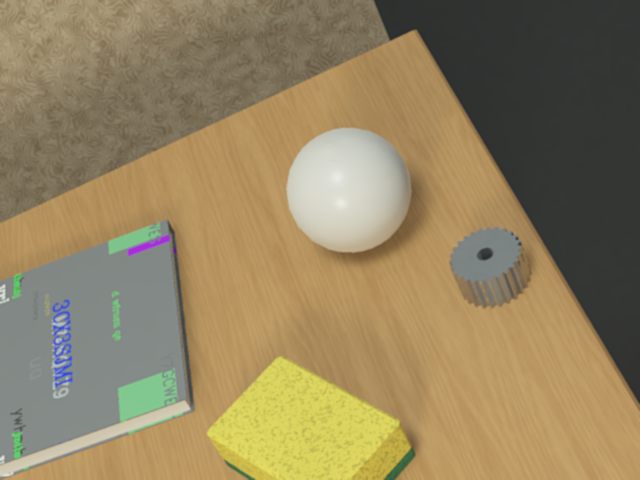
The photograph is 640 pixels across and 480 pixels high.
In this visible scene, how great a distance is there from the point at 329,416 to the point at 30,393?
0.194m

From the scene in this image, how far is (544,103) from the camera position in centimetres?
198.5

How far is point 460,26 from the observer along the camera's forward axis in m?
2.148

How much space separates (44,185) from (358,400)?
72.9 centimetres

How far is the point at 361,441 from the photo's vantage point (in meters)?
0.747

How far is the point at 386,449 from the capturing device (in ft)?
2.455

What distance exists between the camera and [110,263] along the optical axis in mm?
924

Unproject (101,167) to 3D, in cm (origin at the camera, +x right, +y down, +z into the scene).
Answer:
(-19.5, -6.5, 143.7)

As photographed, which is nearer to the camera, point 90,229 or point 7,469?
point 7,469

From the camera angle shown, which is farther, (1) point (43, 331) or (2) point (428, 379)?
(1) point (43, 331)

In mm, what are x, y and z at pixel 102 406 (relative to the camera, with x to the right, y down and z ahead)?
(-114, 88, 846)

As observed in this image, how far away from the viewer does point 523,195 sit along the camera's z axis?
1.887 meters

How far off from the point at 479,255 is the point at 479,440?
105 millimetres

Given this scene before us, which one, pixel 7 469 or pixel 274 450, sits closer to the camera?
pixel 274 450

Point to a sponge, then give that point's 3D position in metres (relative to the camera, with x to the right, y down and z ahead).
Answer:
[308,431], at (-0.005, 0.091, 0.762)

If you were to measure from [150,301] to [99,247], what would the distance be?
0.066 m

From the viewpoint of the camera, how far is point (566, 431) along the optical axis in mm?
747

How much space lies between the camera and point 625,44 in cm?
201.0
